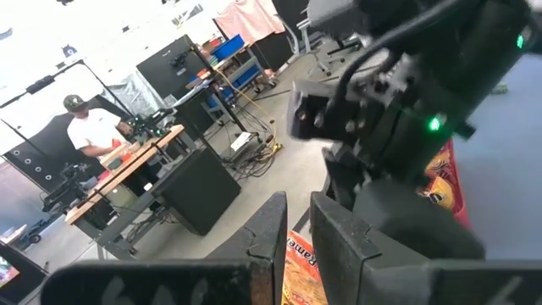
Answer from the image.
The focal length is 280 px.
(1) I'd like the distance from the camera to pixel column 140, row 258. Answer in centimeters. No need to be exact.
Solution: 301 cm.
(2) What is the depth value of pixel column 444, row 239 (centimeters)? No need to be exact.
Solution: 12 cm.
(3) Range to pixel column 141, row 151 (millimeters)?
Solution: 2730 mm.
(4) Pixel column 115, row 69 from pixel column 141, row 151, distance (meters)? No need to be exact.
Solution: 2.58 m.
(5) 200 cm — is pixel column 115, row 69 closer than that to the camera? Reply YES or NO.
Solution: NO.
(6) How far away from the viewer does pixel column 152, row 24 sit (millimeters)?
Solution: 4863 mm.
